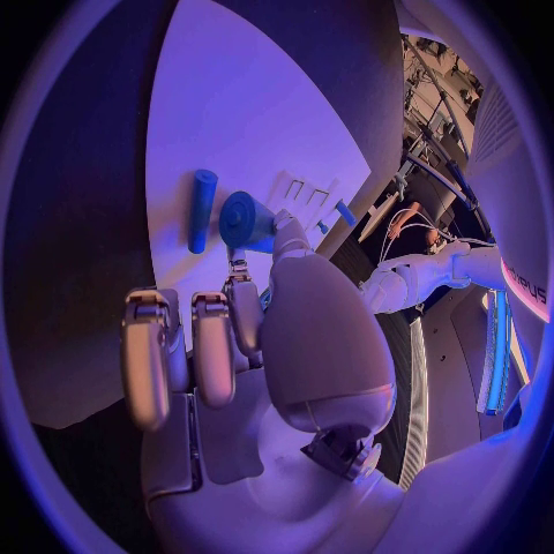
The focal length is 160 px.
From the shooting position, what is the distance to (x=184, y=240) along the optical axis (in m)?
0.112

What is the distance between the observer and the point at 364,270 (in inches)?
79.41

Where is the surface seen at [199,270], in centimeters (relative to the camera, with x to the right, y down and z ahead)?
(-7.7, -0.5, 15.2)

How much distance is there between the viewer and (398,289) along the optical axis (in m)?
0.298

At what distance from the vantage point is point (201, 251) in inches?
4.35

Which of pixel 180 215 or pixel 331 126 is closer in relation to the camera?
pixel 180 215

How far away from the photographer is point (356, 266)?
192.6 centimetres

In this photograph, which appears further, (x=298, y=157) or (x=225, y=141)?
(x=298, y=157)

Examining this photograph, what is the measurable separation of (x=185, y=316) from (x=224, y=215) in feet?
0.467

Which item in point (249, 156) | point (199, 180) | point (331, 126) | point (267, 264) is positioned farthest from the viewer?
point (267, 264)

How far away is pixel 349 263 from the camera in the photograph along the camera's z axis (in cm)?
183.3

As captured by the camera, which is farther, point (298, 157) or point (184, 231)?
point (298, 157)

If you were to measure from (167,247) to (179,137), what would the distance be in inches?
2.65

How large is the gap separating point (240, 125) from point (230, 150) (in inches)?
0.59

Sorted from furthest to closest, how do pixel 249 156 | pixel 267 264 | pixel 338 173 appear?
pixel 267 264 > pixel 338 173 > pixel 249 156

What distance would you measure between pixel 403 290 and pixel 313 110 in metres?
0.371

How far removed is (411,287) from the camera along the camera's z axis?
29.8 cm

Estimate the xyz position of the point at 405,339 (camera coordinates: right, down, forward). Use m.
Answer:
(2.253, 0.858, 1.976)

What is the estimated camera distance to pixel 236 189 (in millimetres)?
114

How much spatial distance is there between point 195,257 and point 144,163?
85mm

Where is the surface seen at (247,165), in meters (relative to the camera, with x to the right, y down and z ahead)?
(-0.019, -0.067, 0.104)

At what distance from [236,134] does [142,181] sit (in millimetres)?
61

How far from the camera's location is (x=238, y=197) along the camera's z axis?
0.109m
